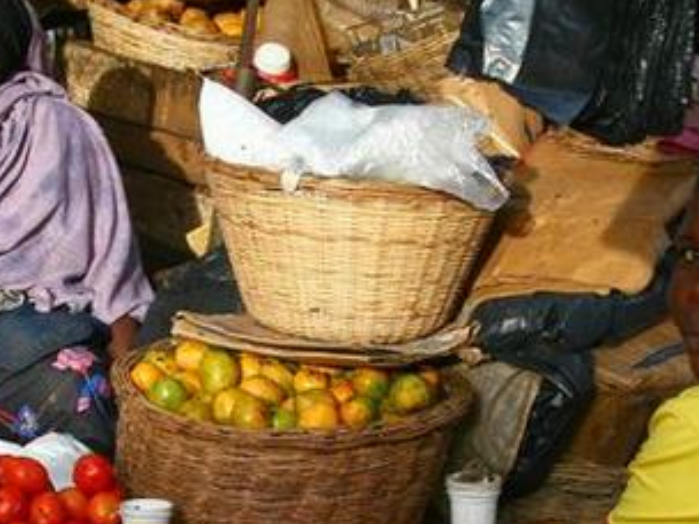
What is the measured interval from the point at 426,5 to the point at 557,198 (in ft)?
4.41

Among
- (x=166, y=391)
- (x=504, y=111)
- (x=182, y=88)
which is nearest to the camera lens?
(x=166, y=391)

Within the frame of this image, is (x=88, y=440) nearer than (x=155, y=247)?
Yes

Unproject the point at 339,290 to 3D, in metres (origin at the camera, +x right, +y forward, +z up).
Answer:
(-0.02, 4.11, -0.06)

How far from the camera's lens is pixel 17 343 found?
456 cm

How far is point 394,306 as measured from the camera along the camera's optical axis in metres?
4.16

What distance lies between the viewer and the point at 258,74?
5352 mm

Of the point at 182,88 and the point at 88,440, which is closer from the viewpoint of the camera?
the point at 88,440

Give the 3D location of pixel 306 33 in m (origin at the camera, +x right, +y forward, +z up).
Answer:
(-0.12, 5.46, 0.65)

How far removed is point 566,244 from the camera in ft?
14.8

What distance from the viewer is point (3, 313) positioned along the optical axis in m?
4.64

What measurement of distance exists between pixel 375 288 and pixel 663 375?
71cm

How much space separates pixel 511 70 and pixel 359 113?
1.13 ft

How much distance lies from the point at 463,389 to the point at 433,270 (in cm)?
27

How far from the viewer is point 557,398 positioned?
4167 mm

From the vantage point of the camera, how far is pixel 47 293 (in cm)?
472

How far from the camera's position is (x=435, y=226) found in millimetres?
4094

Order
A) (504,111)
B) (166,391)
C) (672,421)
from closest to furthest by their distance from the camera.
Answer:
(672,421) → (166,391) → (504,111)

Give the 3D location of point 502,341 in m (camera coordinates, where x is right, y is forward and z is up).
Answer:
(0.34, 4.32, -0.18)

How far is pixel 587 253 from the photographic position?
4519 millimetres

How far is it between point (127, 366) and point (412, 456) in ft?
2.16

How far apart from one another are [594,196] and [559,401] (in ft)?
1.97

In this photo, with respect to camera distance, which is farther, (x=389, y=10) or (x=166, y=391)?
(x=389, y=10)
